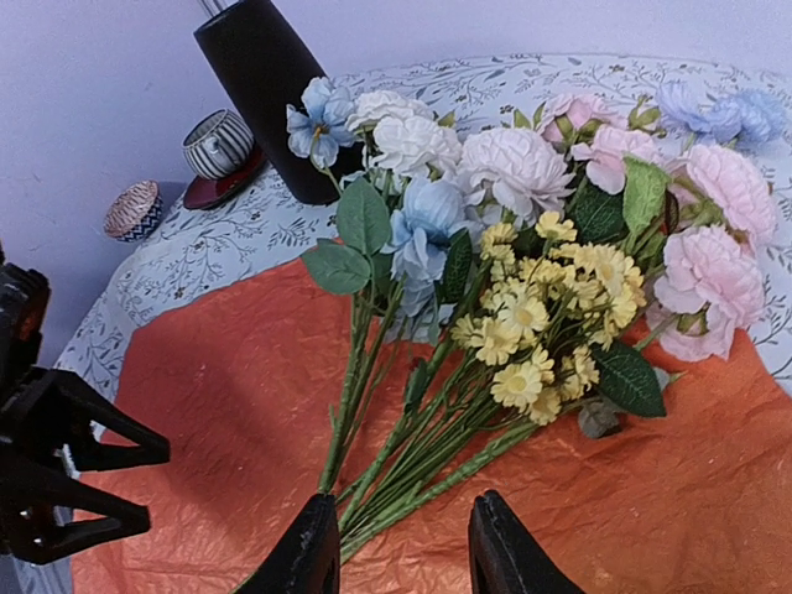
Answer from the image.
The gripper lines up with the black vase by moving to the left.
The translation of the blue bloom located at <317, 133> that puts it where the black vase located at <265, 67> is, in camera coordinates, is 4.3cm left, 5.4cm up and 2.8cm back.
